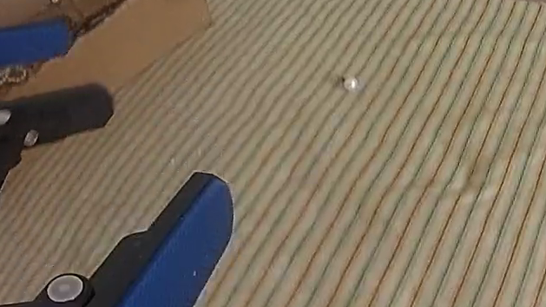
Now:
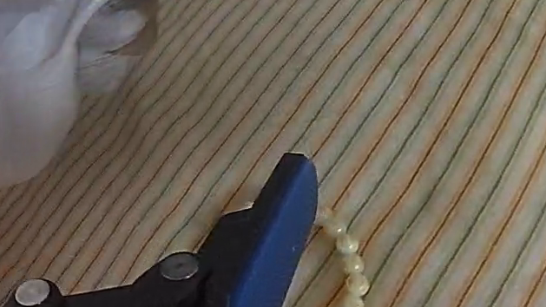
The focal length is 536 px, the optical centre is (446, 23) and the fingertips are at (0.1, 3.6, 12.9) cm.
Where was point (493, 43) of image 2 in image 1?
[365, 235]
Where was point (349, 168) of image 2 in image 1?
out of view
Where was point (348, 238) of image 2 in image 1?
out of view
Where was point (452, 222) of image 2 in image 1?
out of view
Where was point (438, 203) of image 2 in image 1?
out of view
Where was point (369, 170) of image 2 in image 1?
out of view
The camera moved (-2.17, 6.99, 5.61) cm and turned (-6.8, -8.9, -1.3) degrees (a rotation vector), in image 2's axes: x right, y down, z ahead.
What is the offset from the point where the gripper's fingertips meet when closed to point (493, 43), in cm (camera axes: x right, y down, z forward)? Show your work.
Match in image 1: (365, 235)
Lens distortion: too large to triangulate
Depth ≈ 22.0 cm
Right of the camera = (x - centre x) * depth / focal length = (493 - 446) * 22.0 / 536 = 1.9 cm
Down from the camera = (y - centre y) * depth / focal length = (43 - 23) * 22.0 / 536 = 0.8 cm
From the fingertips = (right, down, depth) - fingertips = (1.9, 0.8, 22.0) - (0.1, 3.6, 12.9) = (1.8, -2.8, 9.1) cm
Would closing now pinch that exact spot? no
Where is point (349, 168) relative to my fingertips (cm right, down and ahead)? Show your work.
Match in image 1: out of view, so can't triangulate
Depth ≈ 19.0 cm
Right of the camera ≈ -3.6 cm
Down from the camera ≈ 5.3 cm
From the fingertips = (right, down, depth) - fingertips = (-3.6, 5.3, 19.0) - (0.1, 3.6, 12.9) = (-3.7, 1.7, 6.1) cm
Would closing now pinch that exact spot? no
